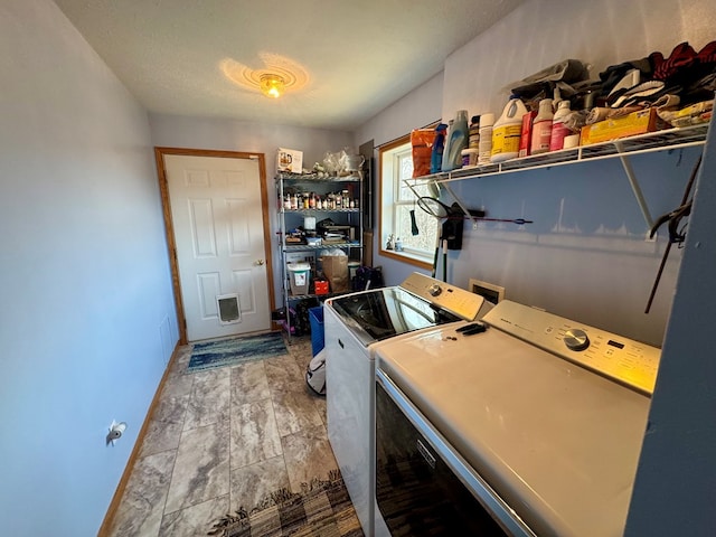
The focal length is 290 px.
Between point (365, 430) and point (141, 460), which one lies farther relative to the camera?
point (141, 460)

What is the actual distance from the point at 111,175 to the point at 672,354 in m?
2.41

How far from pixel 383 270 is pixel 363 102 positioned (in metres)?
1.51

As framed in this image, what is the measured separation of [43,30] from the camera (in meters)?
1.20

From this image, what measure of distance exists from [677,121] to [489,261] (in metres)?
0.91

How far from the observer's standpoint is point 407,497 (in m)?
0.91

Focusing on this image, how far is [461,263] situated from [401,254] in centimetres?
90

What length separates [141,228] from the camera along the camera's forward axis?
223 centimetres

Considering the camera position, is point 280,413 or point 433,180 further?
point 280,413

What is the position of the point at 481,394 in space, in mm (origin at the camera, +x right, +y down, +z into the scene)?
(331, 337, 782)

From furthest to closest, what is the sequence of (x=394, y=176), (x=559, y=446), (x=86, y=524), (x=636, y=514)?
(x=394, y=176) > (x=86, y=524) > (x=559, y=446) > (x=636, y=514)

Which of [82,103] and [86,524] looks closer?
[86,524]

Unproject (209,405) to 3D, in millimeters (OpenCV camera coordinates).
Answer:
(-1097, 1014, 2160)

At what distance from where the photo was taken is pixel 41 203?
111 centimetres

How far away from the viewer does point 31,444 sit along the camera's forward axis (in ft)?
3.05

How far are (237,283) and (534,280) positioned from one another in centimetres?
283

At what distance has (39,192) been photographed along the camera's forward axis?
43.3 inches

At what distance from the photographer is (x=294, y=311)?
3203 mm

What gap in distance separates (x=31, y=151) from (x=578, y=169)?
2.05 meters

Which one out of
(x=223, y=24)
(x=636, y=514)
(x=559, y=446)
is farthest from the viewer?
(x=223, y=24)

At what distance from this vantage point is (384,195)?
281 cm

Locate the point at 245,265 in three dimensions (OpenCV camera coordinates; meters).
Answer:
(-1.23, -0.03, 3.20)

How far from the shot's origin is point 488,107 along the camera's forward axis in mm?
1504
